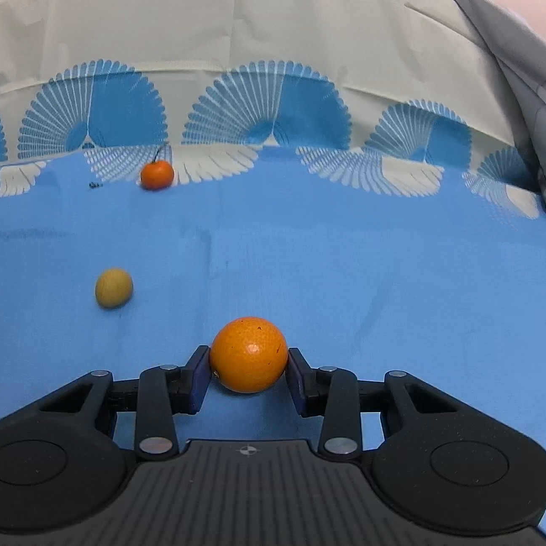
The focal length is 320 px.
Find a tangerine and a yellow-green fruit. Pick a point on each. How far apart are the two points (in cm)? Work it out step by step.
Tangerine: at (248, 351), depth: about 12.4 cm
Yellow-green fruit: at (113, 285), depth: about 19.5 cm
Offset across the image: about 9.3 cm
Depth offset = 19.5 - 12.4 = 7.1 cm
Straight-line distance = sqrt(offset across the image^2 + depth offset^2) = sqrt(9.3^2 + 7.1^2) = 11.7 cm
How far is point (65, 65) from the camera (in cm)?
35.1
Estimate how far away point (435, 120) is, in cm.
45.1
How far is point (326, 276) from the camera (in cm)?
23.3
